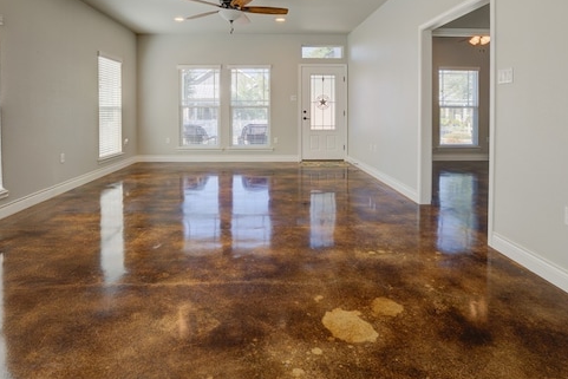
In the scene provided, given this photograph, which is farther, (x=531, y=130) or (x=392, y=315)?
(x=531, y=130)

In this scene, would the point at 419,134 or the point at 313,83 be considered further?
the point at 313,83

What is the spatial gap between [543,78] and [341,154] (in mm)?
6553

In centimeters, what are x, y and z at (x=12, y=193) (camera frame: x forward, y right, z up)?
(454, -292, -3)

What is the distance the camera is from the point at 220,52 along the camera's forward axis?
881cm

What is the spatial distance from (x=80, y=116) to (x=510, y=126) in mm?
5754

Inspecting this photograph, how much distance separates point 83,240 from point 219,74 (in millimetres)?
6078

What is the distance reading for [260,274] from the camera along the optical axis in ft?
9.10

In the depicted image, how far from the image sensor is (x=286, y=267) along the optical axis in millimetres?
2890

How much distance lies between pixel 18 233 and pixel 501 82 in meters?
4.33

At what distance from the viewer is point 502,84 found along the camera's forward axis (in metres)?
3.07

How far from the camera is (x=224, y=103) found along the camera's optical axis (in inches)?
352

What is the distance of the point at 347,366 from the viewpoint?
5.75 ft

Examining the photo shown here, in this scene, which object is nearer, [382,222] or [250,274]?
[250,274]

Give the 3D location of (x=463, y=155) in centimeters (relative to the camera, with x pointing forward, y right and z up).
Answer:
(910, 408, 78)

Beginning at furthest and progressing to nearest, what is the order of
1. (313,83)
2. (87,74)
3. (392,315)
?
1. (313,83)
2. (87,74)
3. (392,315)

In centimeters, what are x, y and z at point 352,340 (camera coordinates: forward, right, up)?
(195, 32, -71)

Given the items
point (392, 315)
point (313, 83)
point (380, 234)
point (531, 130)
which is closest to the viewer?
point (392, 315)

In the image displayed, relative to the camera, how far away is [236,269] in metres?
2.87

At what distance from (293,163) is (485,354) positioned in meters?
7.14

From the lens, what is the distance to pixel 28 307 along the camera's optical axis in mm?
2349

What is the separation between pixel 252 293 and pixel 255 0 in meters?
5.00

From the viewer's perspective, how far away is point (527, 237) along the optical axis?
2.84 metres
